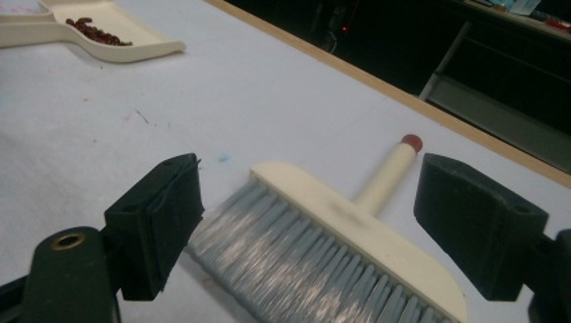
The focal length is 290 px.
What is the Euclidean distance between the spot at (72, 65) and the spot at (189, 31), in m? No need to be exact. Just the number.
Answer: 0.18
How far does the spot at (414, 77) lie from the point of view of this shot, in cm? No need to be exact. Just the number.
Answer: 163
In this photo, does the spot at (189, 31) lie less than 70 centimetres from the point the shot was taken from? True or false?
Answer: true
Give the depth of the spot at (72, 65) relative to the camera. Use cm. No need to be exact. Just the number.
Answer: 30
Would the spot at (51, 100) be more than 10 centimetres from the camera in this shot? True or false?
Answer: true
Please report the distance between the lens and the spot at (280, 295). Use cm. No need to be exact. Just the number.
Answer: 16
